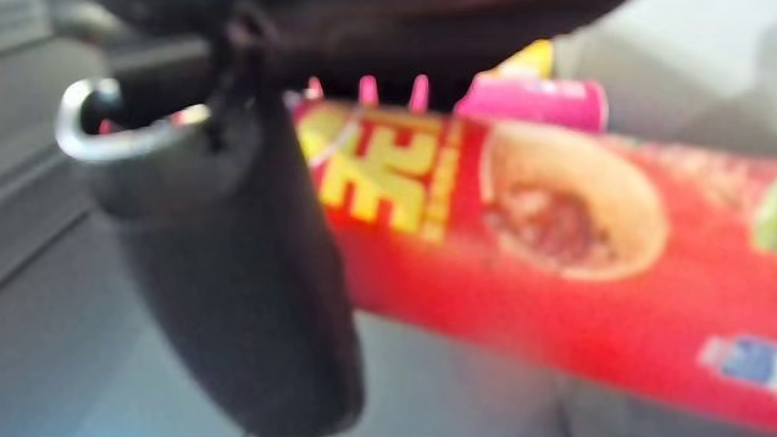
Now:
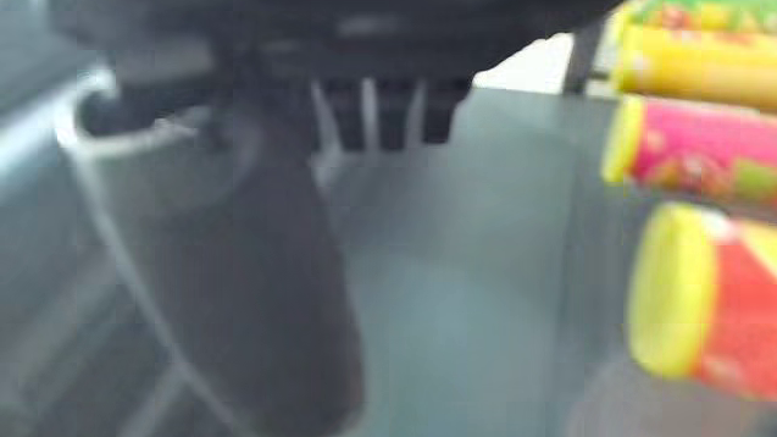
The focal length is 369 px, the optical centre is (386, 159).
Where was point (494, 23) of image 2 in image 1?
on the gripper
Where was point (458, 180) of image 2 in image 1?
hidden
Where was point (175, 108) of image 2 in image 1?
on the gripper
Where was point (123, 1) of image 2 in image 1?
on the gripper
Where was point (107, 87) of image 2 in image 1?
on the gripper
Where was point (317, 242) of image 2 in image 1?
on the gripper
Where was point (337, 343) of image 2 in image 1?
on the gripper
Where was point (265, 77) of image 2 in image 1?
on the gripper
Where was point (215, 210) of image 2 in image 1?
on the gripper
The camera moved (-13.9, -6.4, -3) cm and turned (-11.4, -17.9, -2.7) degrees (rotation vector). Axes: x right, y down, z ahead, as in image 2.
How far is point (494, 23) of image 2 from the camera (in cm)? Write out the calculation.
Match in image 1: it moves with the camera, so can't triangulate
Depth ≈ 5.2 cm
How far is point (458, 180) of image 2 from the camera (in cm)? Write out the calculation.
Match in image 1: hidden, so can't triangulate
Depth ≈ 49.6 cm
